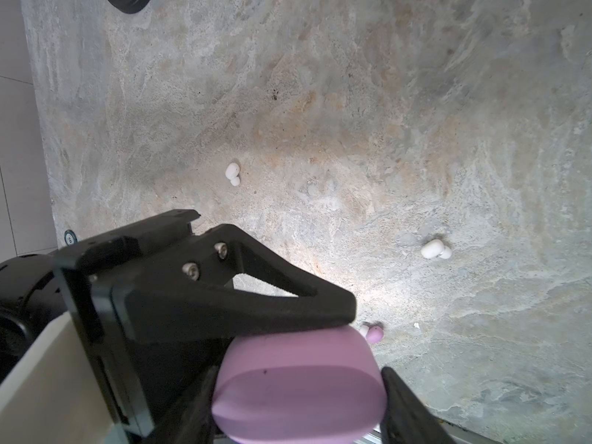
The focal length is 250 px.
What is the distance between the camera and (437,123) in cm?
24.4

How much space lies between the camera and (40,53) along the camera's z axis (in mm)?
462

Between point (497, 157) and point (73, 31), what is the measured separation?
2.036 ft

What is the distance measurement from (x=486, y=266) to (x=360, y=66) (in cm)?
22.7

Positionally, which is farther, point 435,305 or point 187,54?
point 187,54

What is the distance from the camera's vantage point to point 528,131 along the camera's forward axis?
0.220 meters

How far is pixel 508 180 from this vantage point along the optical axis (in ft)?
0.754

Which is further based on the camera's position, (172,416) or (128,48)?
(128,48)

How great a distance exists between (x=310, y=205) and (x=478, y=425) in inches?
11.81

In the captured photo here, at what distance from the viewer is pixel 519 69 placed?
0.711 ft

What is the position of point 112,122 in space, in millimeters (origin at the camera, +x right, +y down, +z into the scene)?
(-303, -152, 419)

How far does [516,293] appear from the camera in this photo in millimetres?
239

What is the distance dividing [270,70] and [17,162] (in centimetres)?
60.8

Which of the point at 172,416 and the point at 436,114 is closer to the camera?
the point at 172,416

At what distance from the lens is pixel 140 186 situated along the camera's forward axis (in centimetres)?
41.9

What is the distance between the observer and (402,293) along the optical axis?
280mm

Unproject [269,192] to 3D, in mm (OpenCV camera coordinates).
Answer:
(-35, -35, 327)
